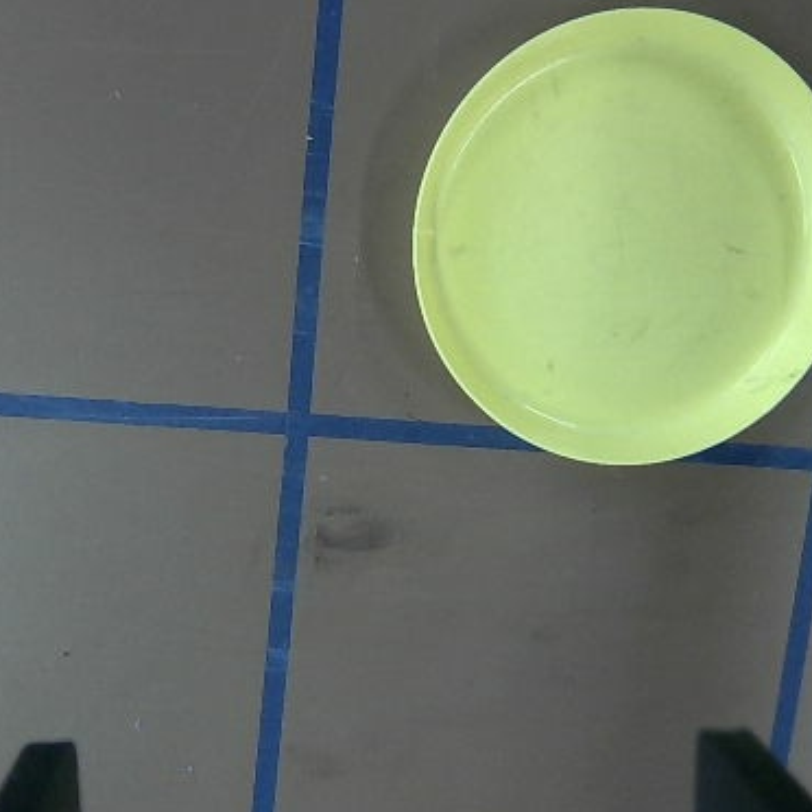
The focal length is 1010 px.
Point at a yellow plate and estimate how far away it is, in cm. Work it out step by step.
Position in the image: (631, 245)
Edges: (633, 9), (633, 461)
Span in pixels = 461 - 9 = 452 px
Physical span ≈ 18.5 cm
Distance from the camera = focal length × physical span / span in pixels = 1010 × 18.5 / 452 = 41.3 cm
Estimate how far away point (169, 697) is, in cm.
44.8
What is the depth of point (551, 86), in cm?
41.4
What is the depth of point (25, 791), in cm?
12.8
